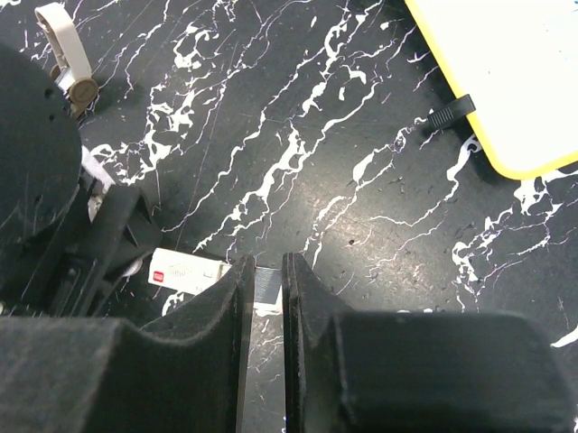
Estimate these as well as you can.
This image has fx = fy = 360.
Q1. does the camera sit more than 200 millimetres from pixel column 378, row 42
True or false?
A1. true

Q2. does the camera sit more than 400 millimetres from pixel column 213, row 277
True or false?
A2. false

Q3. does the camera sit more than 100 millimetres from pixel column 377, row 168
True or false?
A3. true

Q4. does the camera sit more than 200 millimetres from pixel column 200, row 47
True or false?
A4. true

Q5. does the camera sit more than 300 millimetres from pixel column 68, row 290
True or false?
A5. false

